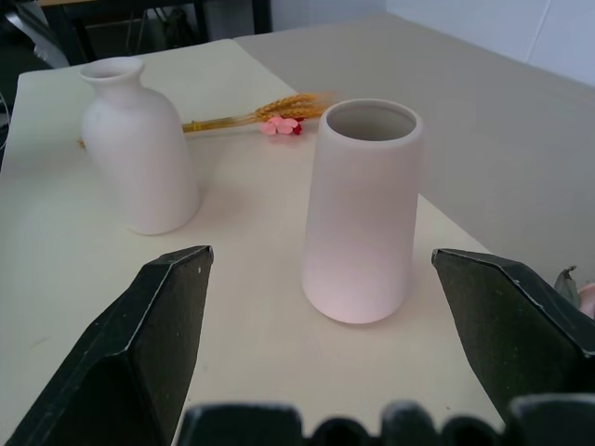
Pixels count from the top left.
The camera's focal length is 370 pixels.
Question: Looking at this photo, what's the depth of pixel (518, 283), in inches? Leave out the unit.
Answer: 3

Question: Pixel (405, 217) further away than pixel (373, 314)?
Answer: no

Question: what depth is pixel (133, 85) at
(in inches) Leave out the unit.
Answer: 10

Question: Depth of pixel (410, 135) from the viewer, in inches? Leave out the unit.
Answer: 7

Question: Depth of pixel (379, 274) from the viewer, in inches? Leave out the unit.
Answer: 9

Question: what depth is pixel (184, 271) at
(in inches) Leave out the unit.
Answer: 3

